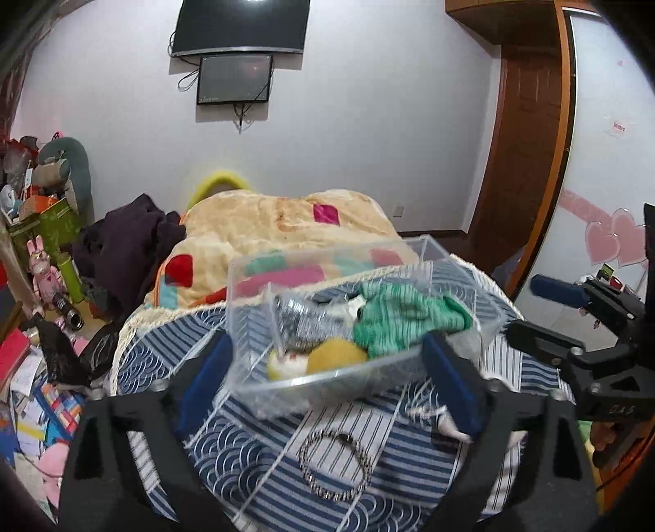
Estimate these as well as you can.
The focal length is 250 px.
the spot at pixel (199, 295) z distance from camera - 51.6 centimeters
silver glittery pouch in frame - Yes
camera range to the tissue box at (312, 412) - Not in frame
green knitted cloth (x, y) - (405, 317)
